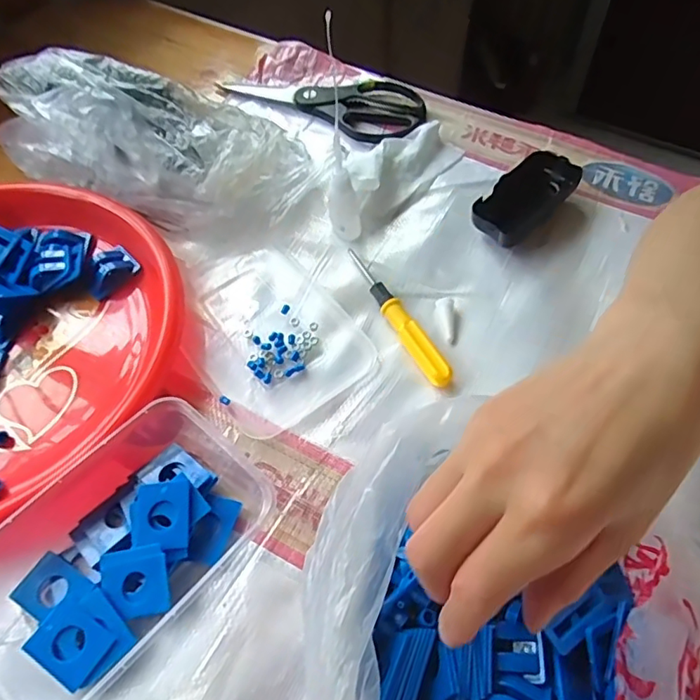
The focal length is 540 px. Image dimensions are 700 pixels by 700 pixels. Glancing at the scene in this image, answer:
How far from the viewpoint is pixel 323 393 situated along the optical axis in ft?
1.308

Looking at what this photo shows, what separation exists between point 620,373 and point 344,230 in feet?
1.027

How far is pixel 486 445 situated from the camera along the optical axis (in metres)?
0.197

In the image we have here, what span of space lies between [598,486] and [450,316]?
10.05 inches

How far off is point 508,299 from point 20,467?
1.242 feet

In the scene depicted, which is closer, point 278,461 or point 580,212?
point 278,461

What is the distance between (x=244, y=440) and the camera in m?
0.383

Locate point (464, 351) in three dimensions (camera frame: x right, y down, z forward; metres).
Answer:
(0.090, 0.002, 0.414)

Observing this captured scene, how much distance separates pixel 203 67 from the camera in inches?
24.81

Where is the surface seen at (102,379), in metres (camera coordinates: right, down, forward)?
(-0.183, 0.023, 0.418)

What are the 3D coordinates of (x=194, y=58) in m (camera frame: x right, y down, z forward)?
(-0.175, -0.332, 0.637)

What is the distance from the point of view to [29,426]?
1.301 feet

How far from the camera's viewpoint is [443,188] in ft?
1.650

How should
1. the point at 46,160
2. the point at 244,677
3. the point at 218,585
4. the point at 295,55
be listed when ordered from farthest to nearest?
the point at 295,55, the point at 46,160, the point at 218,585, the point at 244,677

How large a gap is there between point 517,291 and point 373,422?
16.9cm

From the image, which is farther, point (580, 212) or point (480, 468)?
point (580, 212)

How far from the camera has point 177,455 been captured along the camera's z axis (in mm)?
367

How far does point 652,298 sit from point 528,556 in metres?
0.128

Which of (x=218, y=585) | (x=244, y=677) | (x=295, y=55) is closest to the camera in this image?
(x=244, y=677)

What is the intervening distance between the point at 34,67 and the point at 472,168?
396mm

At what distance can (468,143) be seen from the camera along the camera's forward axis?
0.538m

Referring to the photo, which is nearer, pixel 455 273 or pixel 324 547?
pixel 324 547

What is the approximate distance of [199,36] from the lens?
65.6cm
